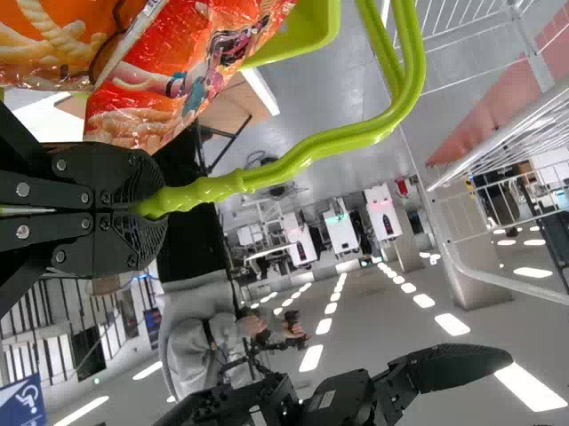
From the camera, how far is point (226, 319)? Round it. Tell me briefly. From the lens, point (226, 319) is about 1.6 m away.
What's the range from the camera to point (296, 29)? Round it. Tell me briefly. In this image, the depth of point (296, 29) is roughly 0.4 m.
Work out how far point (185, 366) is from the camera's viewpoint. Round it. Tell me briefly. The range from the camera to point (185, 366) is 1.5 m.
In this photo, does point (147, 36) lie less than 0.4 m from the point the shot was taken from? yes
